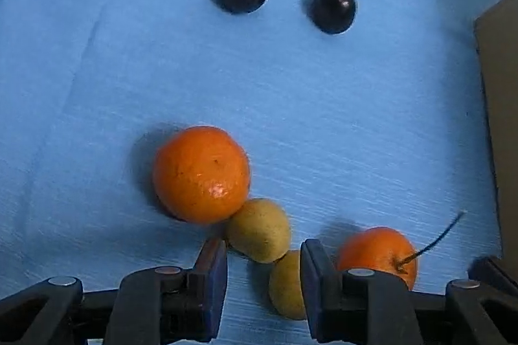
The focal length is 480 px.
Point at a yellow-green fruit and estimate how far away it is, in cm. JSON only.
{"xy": [259, 231], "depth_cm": 18.8}
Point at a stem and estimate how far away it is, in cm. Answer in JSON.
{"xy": [460, 213], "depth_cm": 27.3}
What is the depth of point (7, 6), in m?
0.189
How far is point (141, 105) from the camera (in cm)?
20.9
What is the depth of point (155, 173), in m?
0.183
